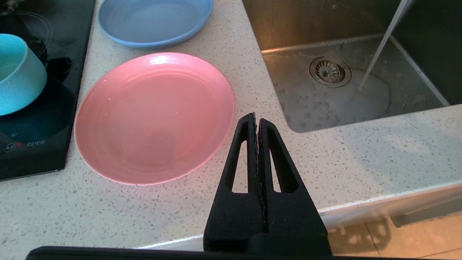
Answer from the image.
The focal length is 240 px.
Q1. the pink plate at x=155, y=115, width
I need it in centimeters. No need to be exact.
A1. 20cm

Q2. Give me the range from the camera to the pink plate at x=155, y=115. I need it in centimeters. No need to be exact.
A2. 32cm

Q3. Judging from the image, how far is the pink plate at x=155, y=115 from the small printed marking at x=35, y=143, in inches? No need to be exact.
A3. 6in

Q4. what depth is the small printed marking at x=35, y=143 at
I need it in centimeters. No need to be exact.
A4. 30cm

